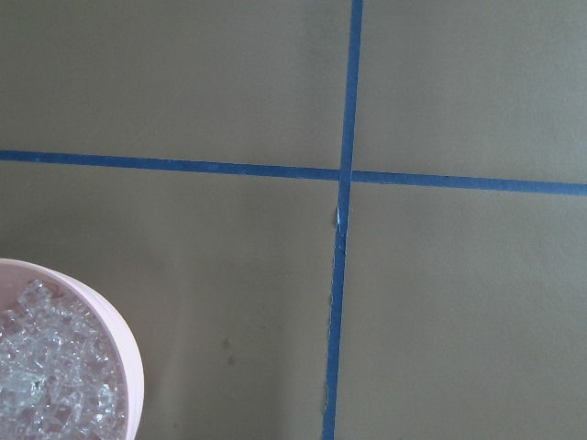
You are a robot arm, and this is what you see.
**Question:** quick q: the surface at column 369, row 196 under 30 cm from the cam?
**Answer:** No

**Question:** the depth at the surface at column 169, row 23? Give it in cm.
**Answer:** 40.9

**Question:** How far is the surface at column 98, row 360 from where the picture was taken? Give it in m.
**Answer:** 0.335

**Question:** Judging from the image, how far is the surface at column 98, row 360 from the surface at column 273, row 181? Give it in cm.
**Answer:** 20.6

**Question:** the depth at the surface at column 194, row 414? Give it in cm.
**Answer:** 36.9

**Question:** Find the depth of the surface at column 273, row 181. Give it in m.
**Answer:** 0.386

